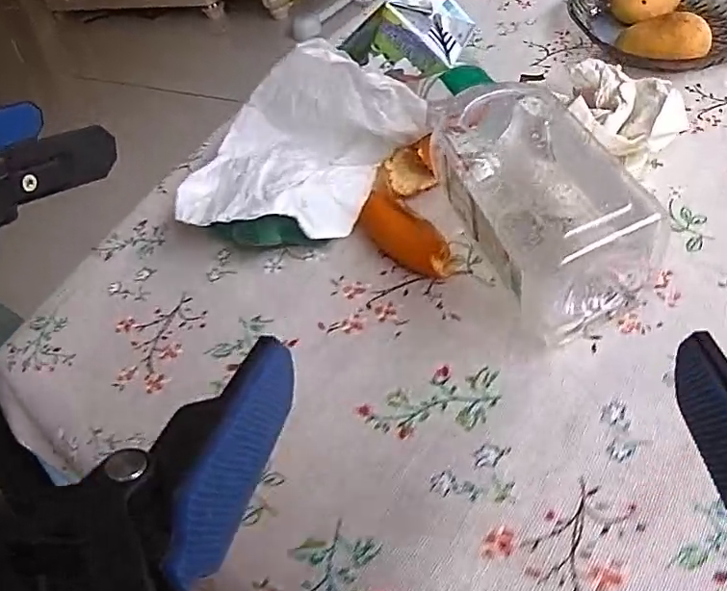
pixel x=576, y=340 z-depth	8.7 inches
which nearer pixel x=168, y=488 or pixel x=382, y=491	Pixel x=168, y=488
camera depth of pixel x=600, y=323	8.7 inches
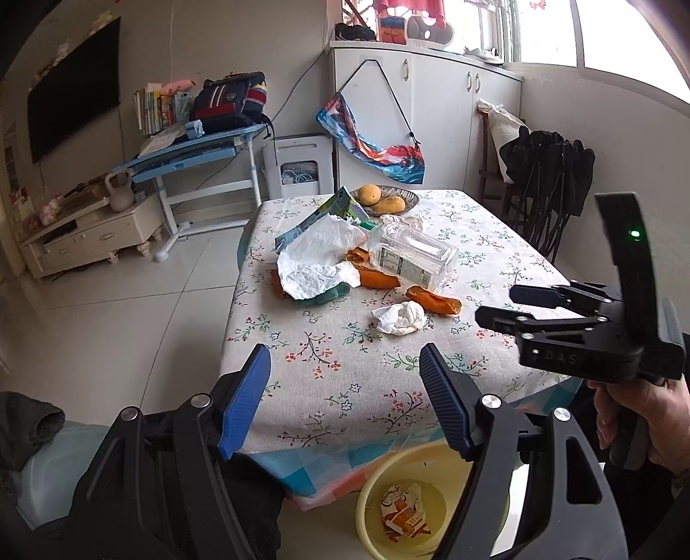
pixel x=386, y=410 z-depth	8.0 inches
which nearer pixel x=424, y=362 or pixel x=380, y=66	Pixel x=424, y=362
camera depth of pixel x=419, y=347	9.9 inches
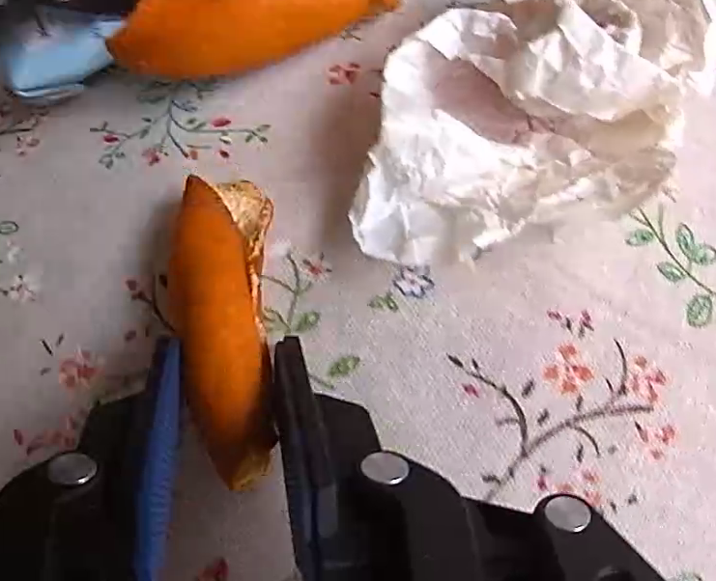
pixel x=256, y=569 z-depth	4.4 inches
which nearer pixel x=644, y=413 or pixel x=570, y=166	Pixel x=644, y=413
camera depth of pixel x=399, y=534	2.8 inches
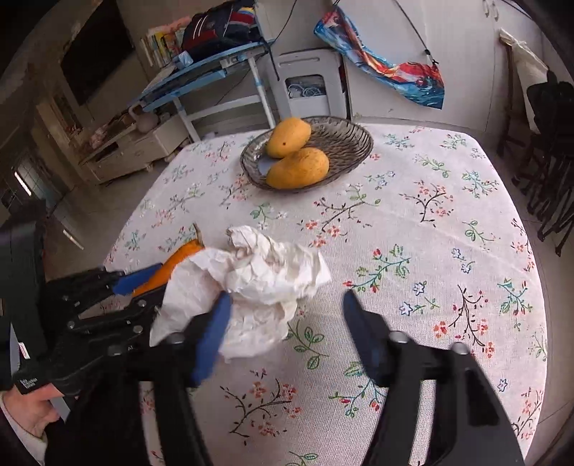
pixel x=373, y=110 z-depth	36.1 inches
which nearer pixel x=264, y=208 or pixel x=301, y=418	Pixel x=301, y=418
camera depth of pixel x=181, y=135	51.3 inches
